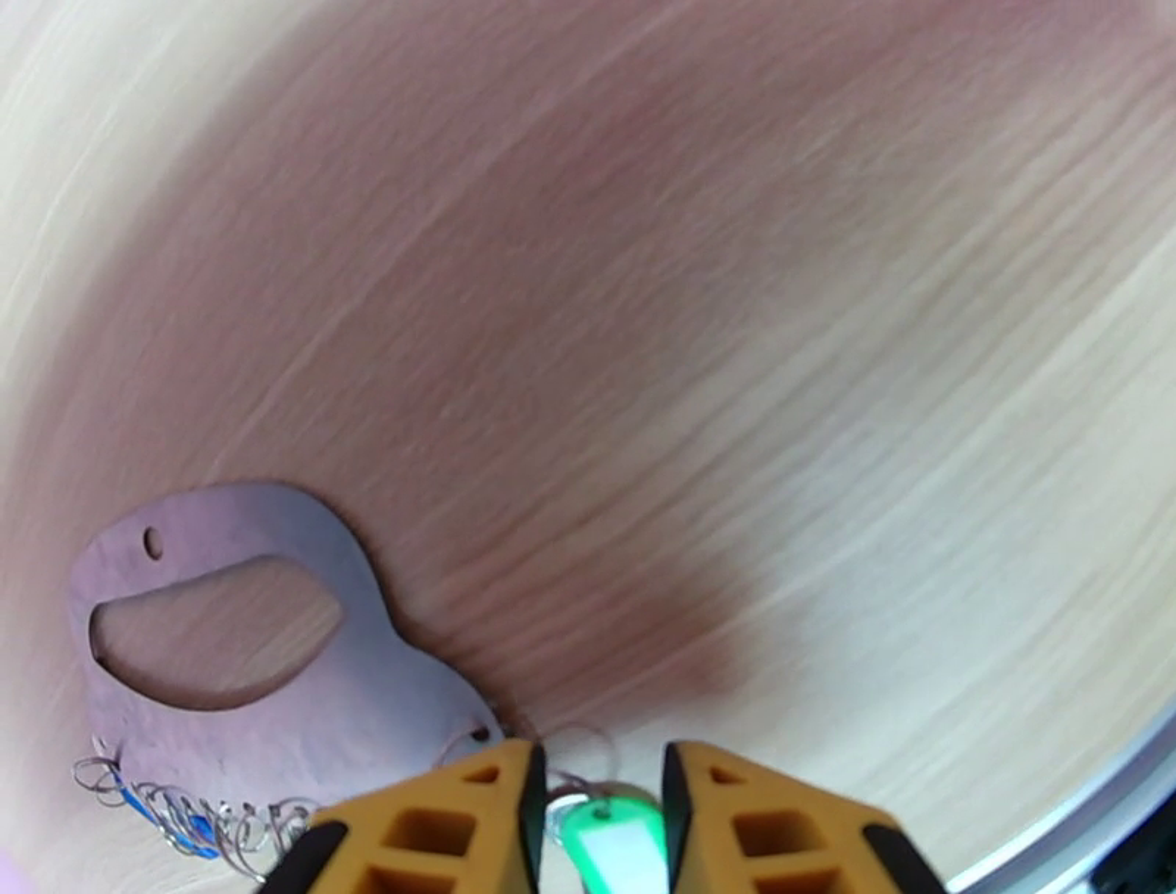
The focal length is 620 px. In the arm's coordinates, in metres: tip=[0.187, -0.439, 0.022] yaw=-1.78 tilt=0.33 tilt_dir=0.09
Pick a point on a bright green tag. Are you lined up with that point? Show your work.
Bright green tag: pixel (615, 850)
Where the gripper would land: (623, 714)
Error right in the image ≈ -0.001 m
Error up in the image ≈ -0.036 m
Image right, in the arm's axes = (cos(yaw), sin(yaw)) = (cos(-1.78), sin(-1.78)) = (-0.208, -0.978)
Image up, in the arm's axes = (-sin(yaw), cos(yaw)) = (0.978, -0.208)
Move = error right × image right + error up × image up = -0.001 × (-0.208, -0.978) + (-0.036) × (0.978, -0.208) = (-0.035, 0.008) m
Target = tip + move = (0.187, -0.439) + (-0.035, 0.008) = (0.152, -0.431) m
Distance to move = √((-0.035)² + 0.008²) = 0.036 m
Lined up (within 0.02 m)? 0.036 ≥ 0.02, so no
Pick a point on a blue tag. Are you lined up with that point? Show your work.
Blue tag: pixel (185, 822)
Where the gripper would land: (623, 714)
Error right in the image ≈ -0.138 m
Error up in the image ≈ -0.073 m
Image right, in the arm's axes = (cos(yaw), sin(yaw)) = (cos(-1.78), sin(-1.78)) = (-0.208, -0.978)
Image up, in the arm's axes = (-sin(yaw), cos(yaw)) = (0.978, -0.208)
Move = error right × image right + error up × image up = -0.138 × (-0.208, -0.978) + (-0.073) × (0.978, -0.208) = (-0.043, 0.150) m
Target = tip + move = (0.187, -0.439) + (-0.043, 0.150) = (0.144, -0.289) m
Distance to move = √((-0.043)² + 0.150²) = 0.156 m
Lined up (within 0.02 m)? 0.156 ≥ 0.02, so no
